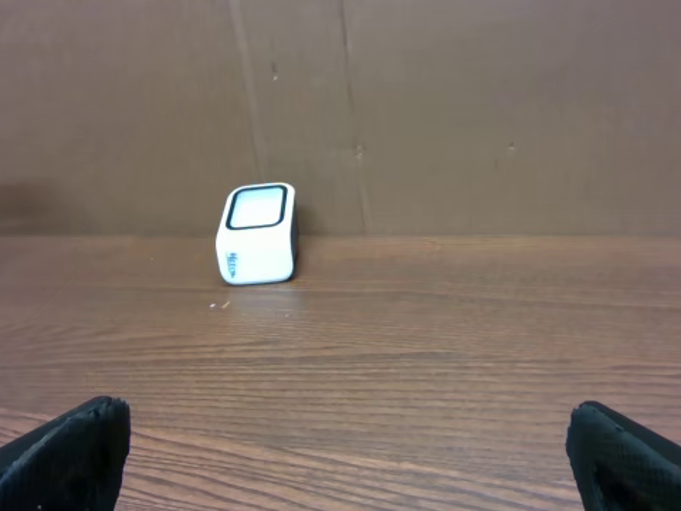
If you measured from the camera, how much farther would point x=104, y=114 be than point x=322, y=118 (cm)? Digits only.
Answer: 9.8
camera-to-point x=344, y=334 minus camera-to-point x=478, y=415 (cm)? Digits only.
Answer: 11.3
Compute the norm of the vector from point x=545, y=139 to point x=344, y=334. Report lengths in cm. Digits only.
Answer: 33.4
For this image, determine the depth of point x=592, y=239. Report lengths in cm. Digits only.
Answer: 56.3
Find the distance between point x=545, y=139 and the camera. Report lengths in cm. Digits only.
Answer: 53.8
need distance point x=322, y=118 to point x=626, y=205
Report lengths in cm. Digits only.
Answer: 39.1
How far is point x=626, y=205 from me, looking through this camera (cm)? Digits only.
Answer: 54.4
